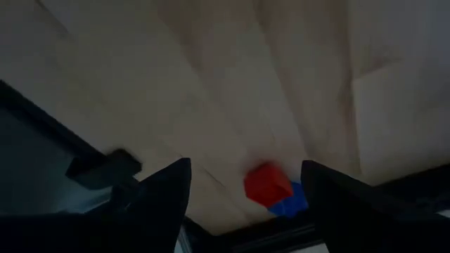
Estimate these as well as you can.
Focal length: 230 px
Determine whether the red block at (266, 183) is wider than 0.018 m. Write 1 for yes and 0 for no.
1

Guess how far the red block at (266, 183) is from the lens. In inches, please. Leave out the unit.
8.0

